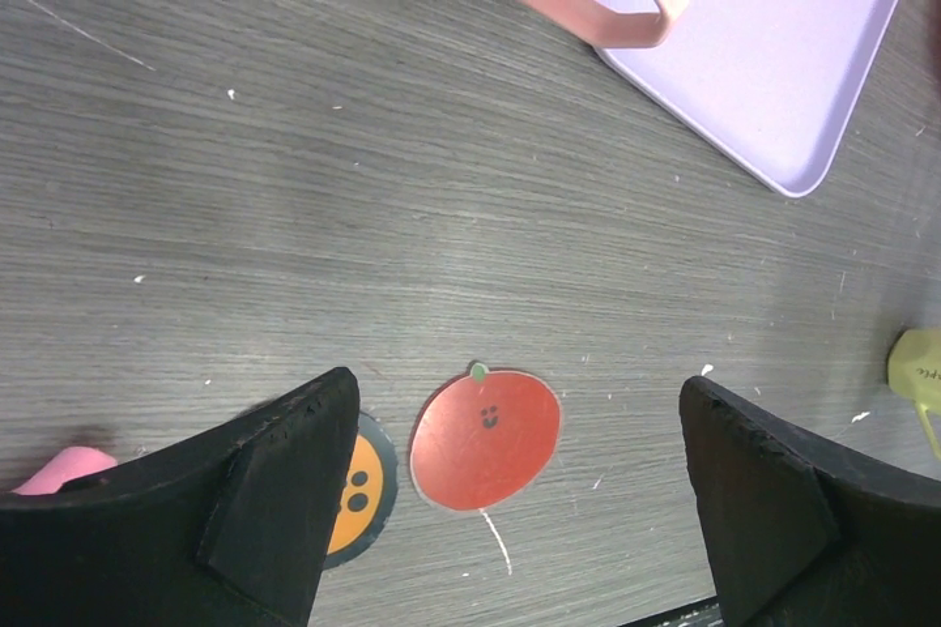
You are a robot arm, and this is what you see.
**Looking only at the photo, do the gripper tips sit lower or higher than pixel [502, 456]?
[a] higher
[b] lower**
[a] higher

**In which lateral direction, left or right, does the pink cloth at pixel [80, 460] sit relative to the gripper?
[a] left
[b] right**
[a] left

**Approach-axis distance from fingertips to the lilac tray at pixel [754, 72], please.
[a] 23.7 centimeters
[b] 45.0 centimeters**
[a] 23.7 centimeters

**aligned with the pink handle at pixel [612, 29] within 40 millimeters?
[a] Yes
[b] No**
[b] No

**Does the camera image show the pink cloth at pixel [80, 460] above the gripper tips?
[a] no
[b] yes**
[a] no

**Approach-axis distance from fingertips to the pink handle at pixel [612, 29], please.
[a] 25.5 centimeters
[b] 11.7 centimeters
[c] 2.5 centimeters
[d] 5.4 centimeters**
[b] 11.7 centimeters

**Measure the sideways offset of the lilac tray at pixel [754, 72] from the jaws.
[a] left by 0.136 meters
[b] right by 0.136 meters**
[b] right by 0.136 meters

